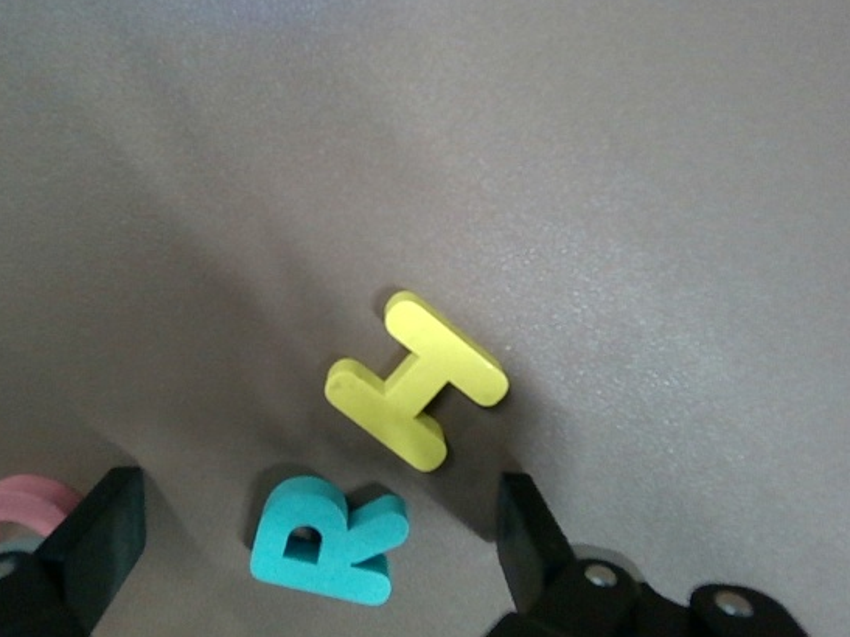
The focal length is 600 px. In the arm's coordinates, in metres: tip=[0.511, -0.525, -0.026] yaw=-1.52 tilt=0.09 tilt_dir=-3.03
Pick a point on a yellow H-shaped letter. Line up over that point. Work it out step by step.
Yellow H-shaped letter: at (384, 407)
Where the gripper would land: (322, 503)
Gap right in the image ≈ 0.016 m
Gap up in the image ≈ 0.038 m
Image right, in the arm's axes = (cos(yaw), sin(yaw)) = (cos(-1.52), sin(-1.52)) = (0.051, -0.999)
Image up, in the arm's axes = (-sin(yaw), cos(yaw)) = (0.999, 0.051)
Move = gap right × image right + gap up × image up = 0.016 × (0.051, -0.999) + 0.038 × (0.999, 0.051) = (0.039, -0.014) m
Target = tip + move = (0.511, -0.525) + (0.039, -0.014) = (0.550, -0.539) m
Length of the move = √(0.039² + (-0.014)²) = 0.041 m
Lined up already (within 0.02 m)? 0.041 ≥ 0.02, so no
